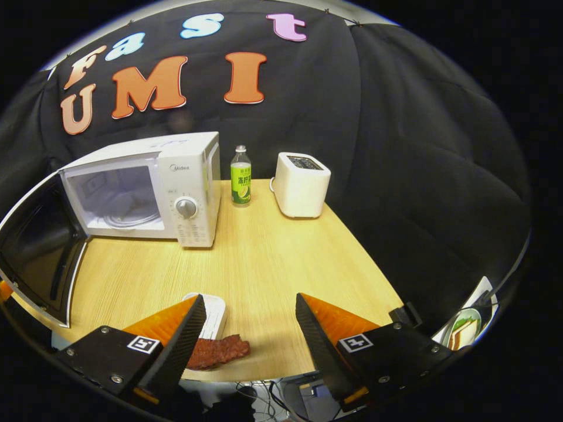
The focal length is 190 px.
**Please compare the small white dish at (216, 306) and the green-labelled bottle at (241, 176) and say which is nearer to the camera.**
Pretty sure it's the small white dish.

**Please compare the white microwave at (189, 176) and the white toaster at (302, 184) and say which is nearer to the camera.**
Pretty sure it's the white microwave.

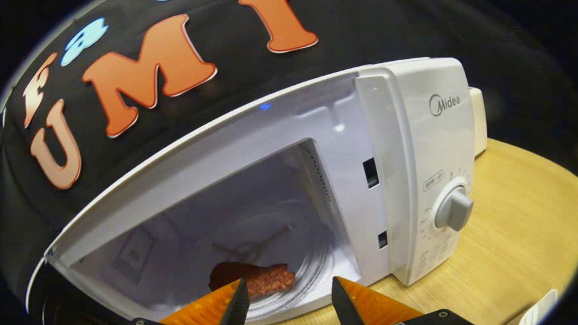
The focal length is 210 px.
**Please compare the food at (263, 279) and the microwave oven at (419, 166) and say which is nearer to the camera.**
Pretty sure it's the microwave oven.

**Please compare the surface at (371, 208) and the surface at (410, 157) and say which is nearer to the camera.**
Pretty sure it's the surface at (410, 157).

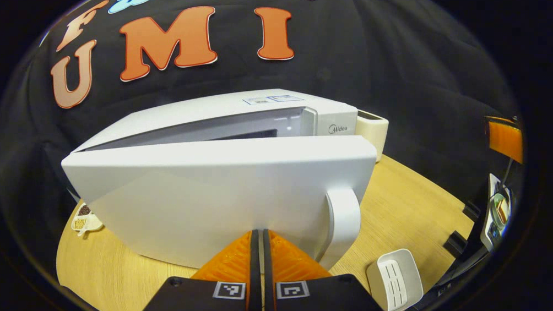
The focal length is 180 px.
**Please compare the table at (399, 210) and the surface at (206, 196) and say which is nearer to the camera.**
Pretty sure it's the surface at (206, 196).

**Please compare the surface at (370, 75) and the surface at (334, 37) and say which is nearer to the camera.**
Pretty sure it's the surface at (334, 37).

